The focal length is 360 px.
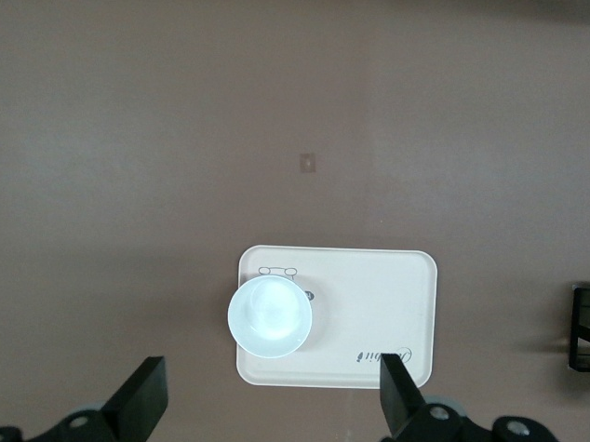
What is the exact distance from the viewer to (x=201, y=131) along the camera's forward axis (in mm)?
557

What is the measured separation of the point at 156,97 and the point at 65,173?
18.6 centimetres

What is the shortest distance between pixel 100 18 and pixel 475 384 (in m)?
0.819

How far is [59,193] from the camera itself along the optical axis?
56.2 centimetres

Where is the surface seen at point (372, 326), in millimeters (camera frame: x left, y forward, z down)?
(-122, 564, 166)

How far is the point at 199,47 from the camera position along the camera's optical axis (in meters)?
0.552

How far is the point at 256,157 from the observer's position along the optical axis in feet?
1.829

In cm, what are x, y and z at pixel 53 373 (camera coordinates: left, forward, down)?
(38.7, 57.3, 24.5)

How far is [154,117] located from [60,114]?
0.484 ft

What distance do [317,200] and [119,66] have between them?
36.7 cm

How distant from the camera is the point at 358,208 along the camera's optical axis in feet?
1.835

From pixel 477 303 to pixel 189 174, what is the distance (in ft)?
1.629

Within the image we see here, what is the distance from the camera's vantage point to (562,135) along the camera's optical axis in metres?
0.553

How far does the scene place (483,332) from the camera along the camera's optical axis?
0.566 metres

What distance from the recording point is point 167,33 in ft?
1.808

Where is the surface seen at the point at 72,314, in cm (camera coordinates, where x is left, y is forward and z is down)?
(35.4, 56.9, 14.9)

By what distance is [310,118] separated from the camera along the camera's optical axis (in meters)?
0.555

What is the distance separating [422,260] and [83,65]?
603 mm
